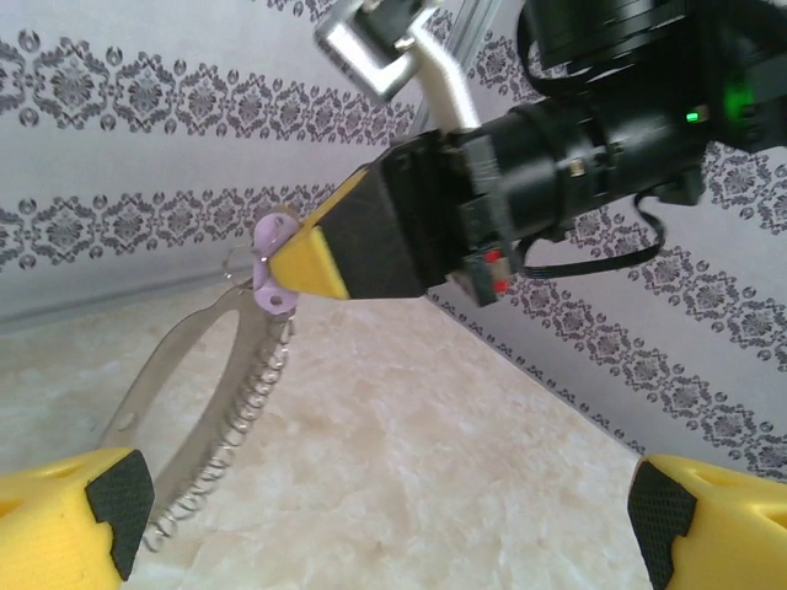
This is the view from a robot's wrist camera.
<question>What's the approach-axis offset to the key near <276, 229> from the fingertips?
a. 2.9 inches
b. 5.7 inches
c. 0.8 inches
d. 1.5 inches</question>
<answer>b</answer>
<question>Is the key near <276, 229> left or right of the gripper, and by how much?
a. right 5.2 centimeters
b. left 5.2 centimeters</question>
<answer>b</answer>
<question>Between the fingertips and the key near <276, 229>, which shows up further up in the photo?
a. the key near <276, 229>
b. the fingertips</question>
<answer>a</answer>
